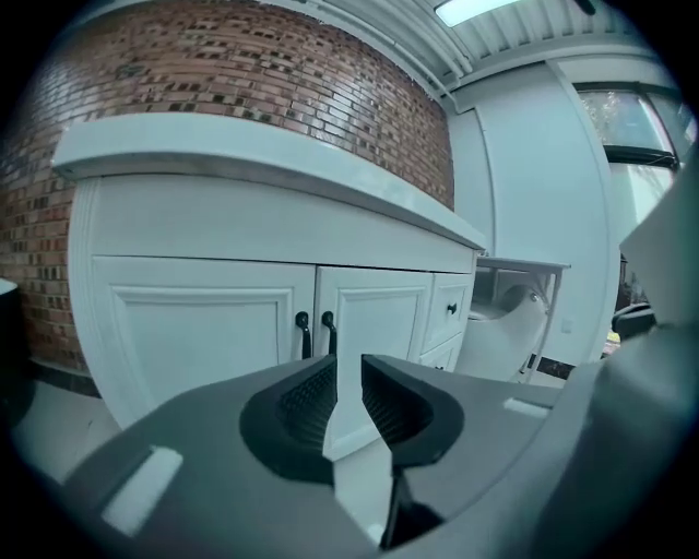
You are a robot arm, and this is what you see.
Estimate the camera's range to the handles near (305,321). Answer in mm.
Approximately 214 mm
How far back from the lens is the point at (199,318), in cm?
Approximately 14 cm
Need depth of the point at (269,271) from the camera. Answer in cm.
Approximately 18 cm
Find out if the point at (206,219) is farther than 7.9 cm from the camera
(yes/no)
Yes
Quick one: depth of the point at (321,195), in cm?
Approximately 20 cm
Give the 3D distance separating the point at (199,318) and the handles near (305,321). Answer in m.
Approximately 0.13 m
